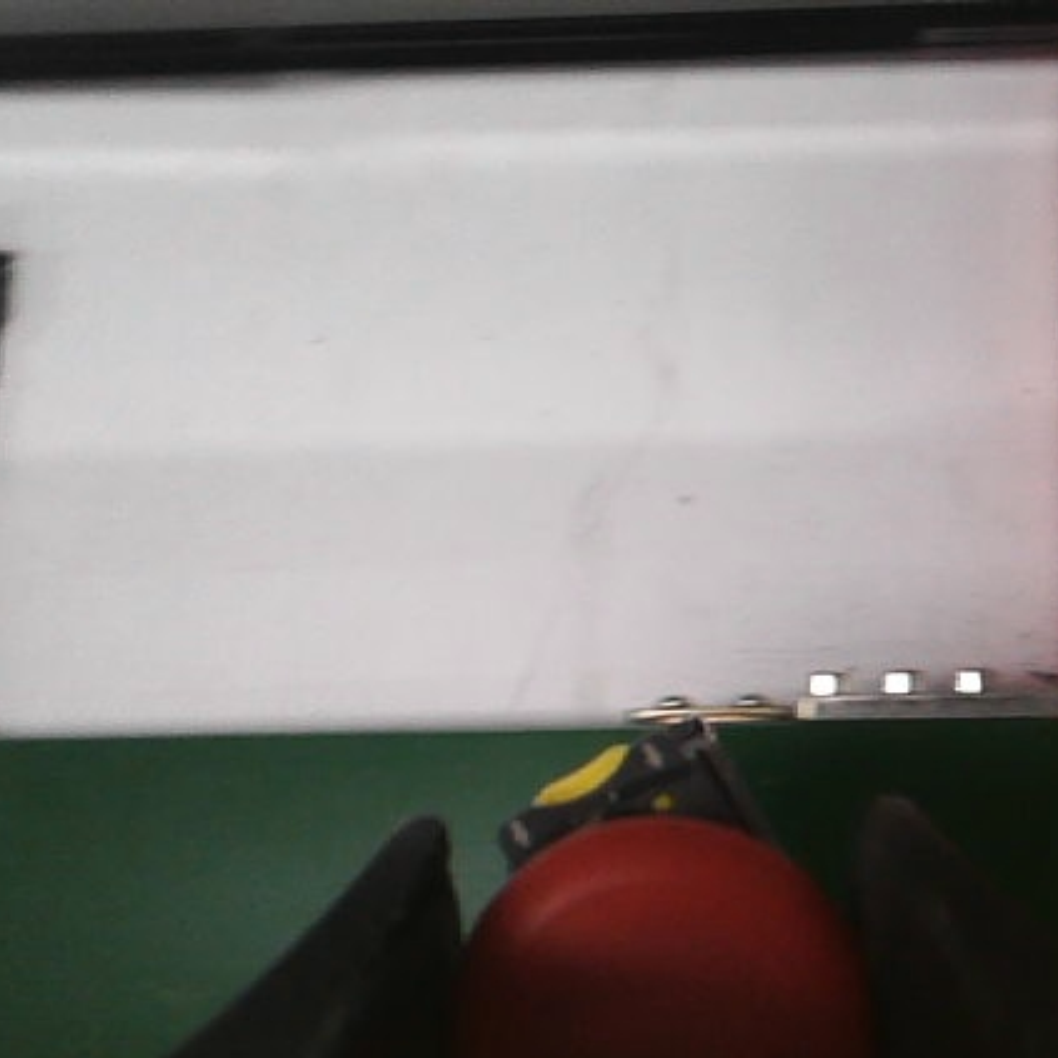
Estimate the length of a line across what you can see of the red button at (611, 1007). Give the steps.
True span ≈ 3.3 cm
Opposite edges: (461, 1007), (864, 1007)
Span in the image = 864 - 461 = 403 px
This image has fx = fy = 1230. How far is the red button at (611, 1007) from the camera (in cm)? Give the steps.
Depth = focal length × true span / span in the image = 1230 × 3.3 / 403 = 10.1 cm
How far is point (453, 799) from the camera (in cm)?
23.9
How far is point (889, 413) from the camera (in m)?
0.31
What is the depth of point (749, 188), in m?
0.33
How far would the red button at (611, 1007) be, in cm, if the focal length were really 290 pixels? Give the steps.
Depth = focal length × true span / span in the image = 290 × 3.3 / 403 = 2.4 cm
